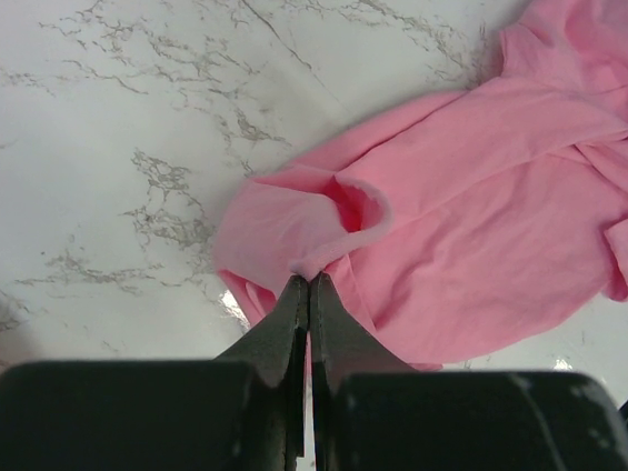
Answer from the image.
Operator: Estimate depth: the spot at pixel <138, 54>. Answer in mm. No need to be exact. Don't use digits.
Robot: three hundred forty-nine millimetres
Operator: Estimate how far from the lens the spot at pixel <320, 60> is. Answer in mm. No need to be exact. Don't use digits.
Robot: three hundred sixty-four millimetres
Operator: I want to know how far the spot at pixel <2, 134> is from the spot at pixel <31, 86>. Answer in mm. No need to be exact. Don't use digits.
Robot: forty-five millimetres
